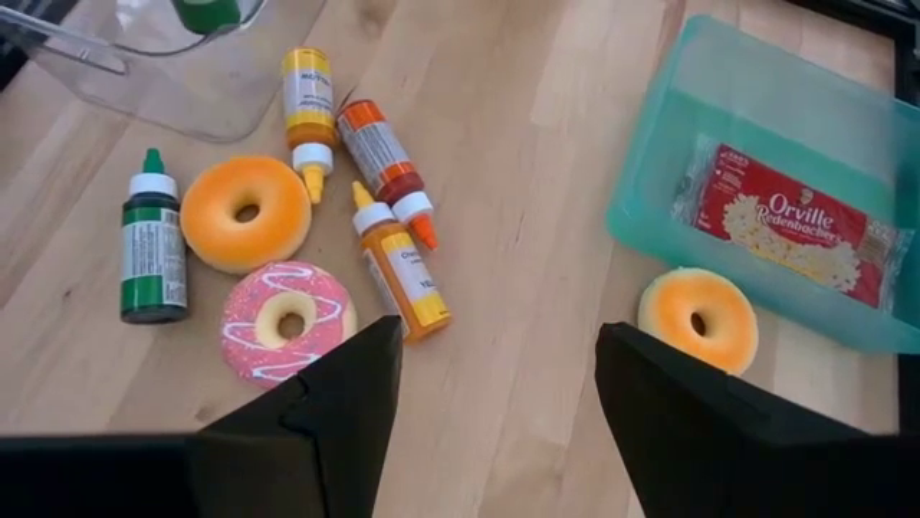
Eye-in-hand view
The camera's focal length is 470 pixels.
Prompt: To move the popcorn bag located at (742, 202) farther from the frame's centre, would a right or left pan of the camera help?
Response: left

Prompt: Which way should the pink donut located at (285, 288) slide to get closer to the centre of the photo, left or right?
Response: right

